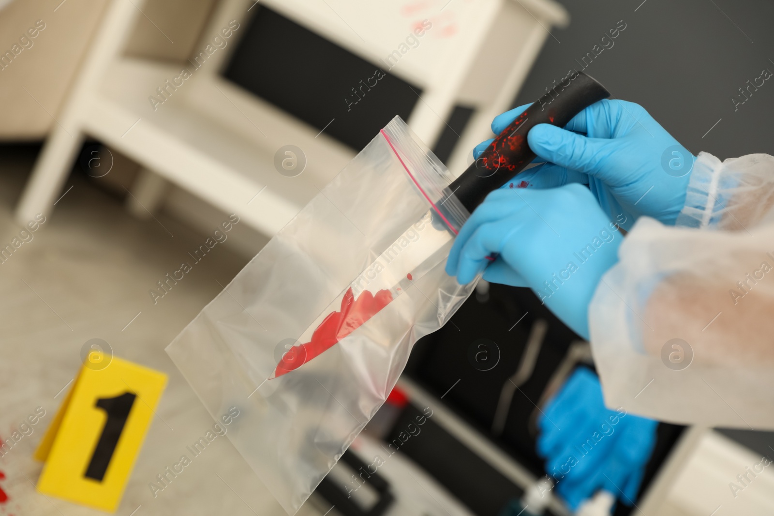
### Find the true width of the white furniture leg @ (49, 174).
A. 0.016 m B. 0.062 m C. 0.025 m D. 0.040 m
D

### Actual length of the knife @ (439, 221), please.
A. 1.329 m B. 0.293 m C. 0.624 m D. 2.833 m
B

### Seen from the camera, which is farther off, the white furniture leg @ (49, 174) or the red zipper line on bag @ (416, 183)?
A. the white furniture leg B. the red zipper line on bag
A

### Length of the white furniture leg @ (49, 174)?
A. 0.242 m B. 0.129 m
B

